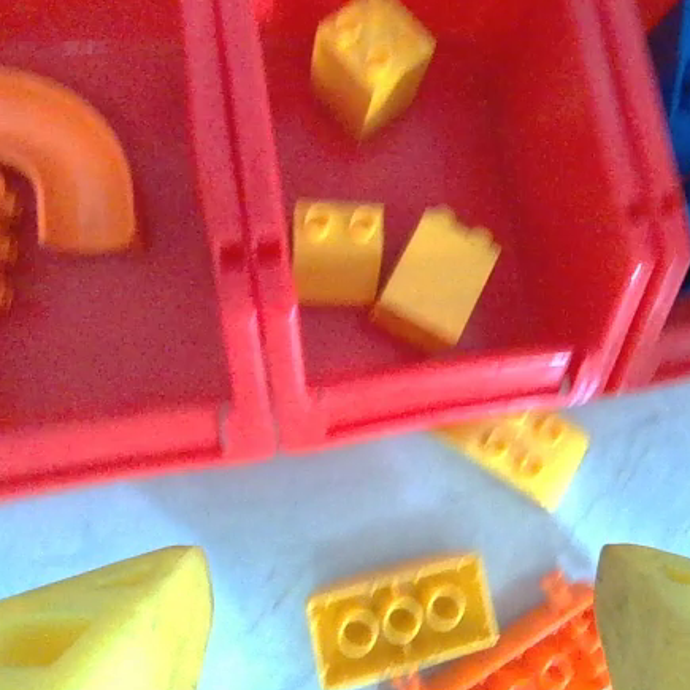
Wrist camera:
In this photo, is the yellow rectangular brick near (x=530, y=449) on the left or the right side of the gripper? right
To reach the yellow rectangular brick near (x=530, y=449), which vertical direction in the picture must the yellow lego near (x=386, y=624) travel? up
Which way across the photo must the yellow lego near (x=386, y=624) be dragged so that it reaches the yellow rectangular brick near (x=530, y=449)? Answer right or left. right
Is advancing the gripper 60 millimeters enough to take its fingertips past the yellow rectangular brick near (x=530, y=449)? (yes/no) no
